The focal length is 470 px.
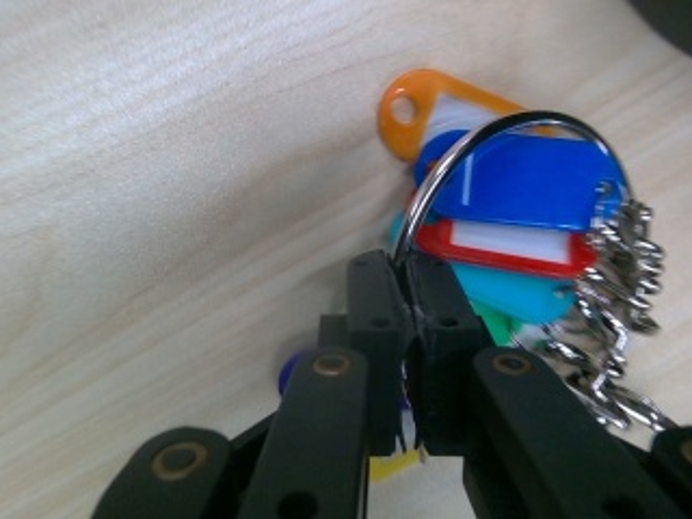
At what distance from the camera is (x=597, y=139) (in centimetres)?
9.3

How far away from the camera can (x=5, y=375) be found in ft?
0.36

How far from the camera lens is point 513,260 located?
9.2 centimetres

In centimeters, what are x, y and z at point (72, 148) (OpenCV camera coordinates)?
(-5.9, -2.4, 10.2)

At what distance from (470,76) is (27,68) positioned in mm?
98

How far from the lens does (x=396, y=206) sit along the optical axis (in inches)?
4.71

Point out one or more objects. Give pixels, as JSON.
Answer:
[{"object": "chain", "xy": [617, 293]}]

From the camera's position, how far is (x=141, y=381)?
0.12 m

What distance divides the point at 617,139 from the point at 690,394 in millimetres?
95

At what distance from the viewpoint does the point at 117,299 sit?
0.11 meters

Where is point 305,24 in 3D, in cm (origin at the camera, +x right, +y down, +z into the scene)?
(-0.9, -5.3, 10.5)

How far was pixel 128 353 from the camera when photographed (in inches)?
4.54

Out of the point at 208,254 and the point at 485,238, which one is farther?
the point at 208,254

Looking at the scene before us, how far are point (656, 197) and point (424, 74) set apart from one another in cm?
8.0

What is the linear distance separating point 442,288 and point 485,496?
0.114 feet

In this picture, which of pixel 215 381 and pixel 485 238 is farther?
pixel 215 381

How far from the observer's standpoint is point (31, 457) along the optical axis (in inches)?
4.60
